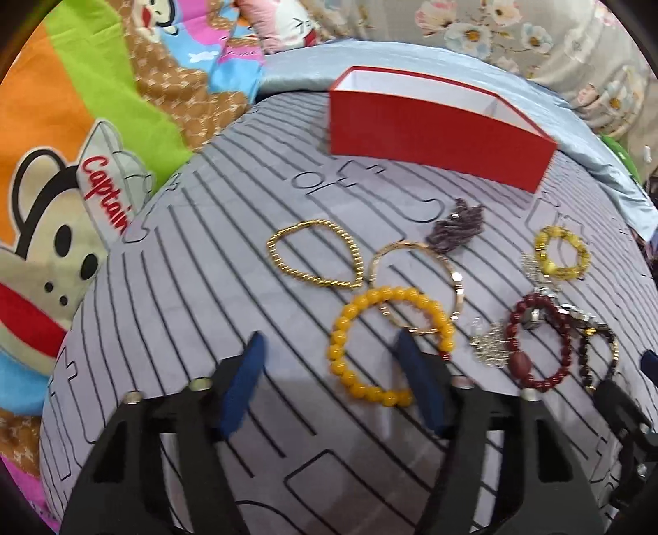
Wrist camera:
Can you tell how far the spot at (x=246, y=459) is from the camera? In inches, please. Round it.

3 inches.

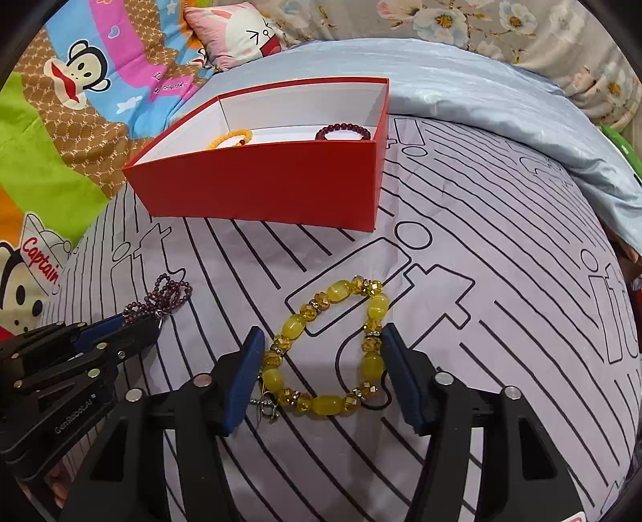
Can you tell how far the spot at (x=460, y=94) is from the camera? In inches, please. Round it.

10 inches.

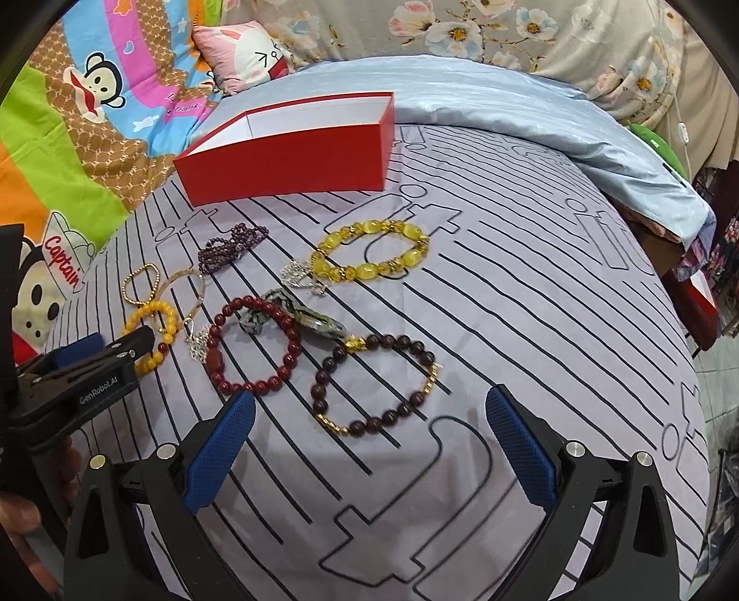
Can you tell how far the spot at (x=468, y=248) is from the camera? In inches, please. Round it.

8 inches.

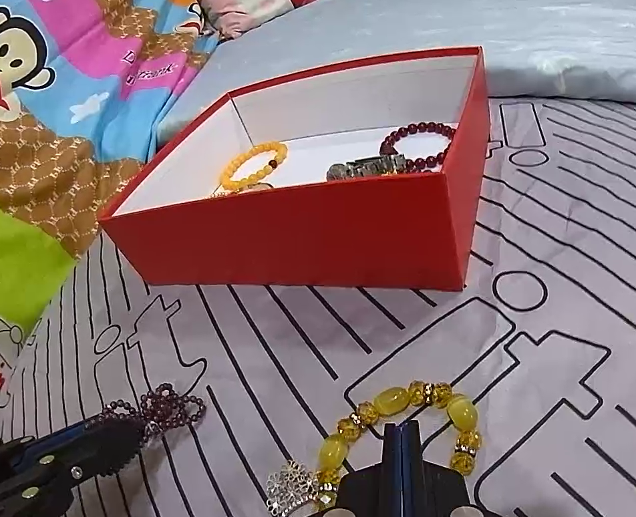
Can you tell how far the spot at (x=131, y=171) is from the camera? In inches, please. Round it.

19 inches.

